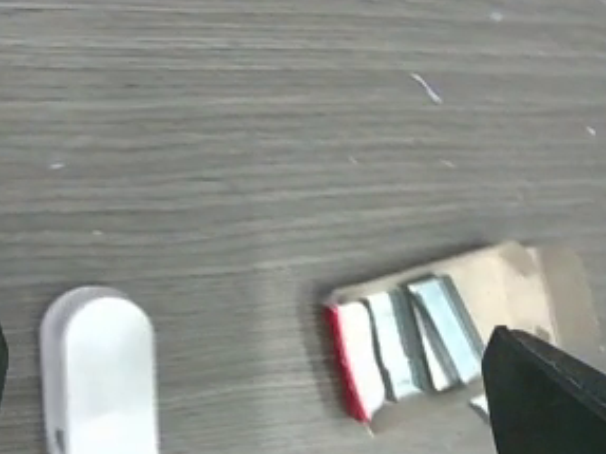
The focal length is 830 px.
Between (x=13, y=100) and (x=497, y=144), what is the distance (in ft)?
0.521

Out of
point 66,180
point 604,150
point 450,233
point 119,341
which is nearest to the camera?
point 119,341

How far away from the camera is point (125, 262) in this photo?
23.6 cm

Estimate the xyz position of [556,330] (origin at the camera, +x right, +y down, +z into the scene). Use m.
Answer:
(0.087, 0.036, 0.289)

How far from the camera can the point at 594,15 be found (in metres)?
0.309

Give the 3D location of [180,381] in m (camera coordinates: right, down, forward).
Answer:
(-0.036, 0.045, 0.239)

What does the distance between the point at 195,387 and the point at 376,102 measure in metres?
0.108

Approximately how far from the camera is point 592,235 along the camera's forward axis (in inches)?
11.78

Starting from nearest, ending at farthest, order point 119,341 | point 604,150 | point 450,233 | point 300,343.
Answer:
point 119,341, point 300,343, point 450,233, point 604,150

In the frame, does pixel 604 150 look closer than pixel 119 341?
No

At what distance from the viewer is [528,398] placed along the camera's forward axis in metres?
0.128

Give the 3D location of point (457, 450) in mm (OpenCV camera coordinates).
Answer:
(50, 73, 271)

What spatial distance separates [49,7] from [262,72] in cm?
6.6

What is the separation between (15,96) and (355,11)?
0.366 ft

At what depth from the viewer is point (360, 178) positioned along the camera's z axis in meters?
0.267

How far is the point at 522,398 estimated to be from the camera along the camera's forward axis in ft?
0.431

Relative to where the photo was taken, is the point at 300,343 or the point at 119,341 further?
the point at 300,343

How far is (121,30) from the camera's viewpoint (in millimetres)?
242

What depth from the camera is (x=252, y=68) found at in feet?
0.842

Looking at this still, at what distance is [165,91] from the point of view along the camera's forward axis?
0.805 feet

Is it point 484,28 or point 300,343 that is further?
point 484,28

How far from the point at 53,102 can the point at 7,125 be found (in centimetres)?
1.5

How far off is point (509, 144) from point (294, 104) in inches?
3.14
